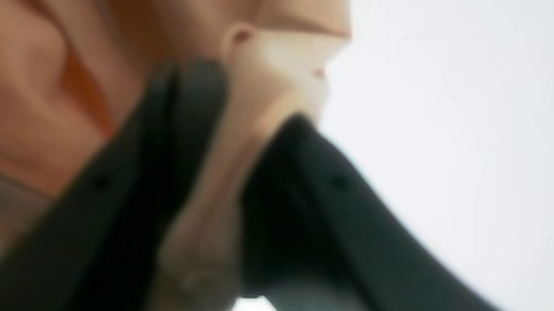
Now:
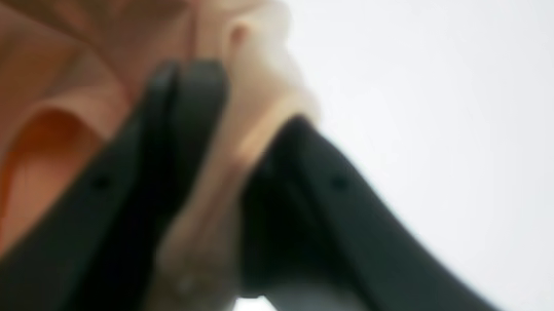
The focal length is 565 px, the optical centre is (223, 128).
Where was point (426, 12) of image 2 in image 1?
[488, 56]
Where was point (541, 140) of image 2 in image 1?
out of view
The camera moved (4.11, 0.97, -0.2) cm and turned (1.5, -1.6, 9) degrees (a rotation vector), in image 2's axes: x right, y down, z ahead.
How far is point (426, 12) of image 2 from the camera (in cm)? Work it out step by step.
Match in image 1: (488, 56)
Lens distortion: small
Without the rotation = (488, 56) rotated by (-1.5, 1.6, -9) degrees = (493, 28)
Shift in x = 493 - 426 = 67 px
Pixels from centre = 493 - 223 = 270 px
Depth = (focal length · move right - pixels from centre · move ahead) / shift = (565 · 4.11 - 270 · (-0.2)) / 67 = (2322.15 - (-54)) / 67 = 2376.15 / 67 = 35.5 cm
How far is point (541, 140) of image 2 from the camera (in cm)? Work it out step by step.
Match in image 1: out of view, so can't triangulate
Estimated depth ≈ 38.1 cm
